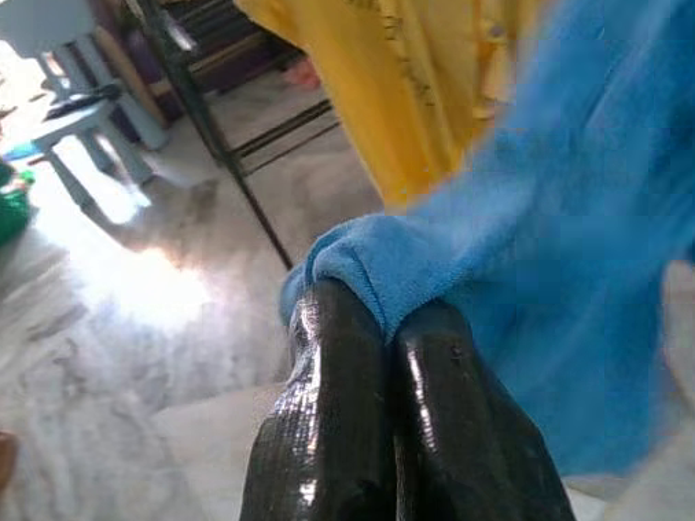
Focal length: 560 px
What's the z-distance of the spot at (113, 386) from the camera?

46.1 inches

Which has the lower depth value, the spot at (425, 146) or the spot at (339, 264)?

The spot at (339, 264)

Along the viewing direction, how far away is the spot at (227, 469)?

36.8 inches

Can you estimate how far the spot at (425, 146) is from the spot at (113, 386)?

35.1 inches

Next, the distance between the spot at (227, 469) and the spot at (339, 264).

37.2 inches

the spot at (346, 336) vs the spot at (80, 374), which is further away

The spot at (80, 374)

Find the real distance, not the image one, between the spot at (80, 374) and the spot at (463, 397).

53.3 inches

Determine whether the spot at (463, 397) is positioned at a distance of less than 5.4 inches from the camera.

Yes

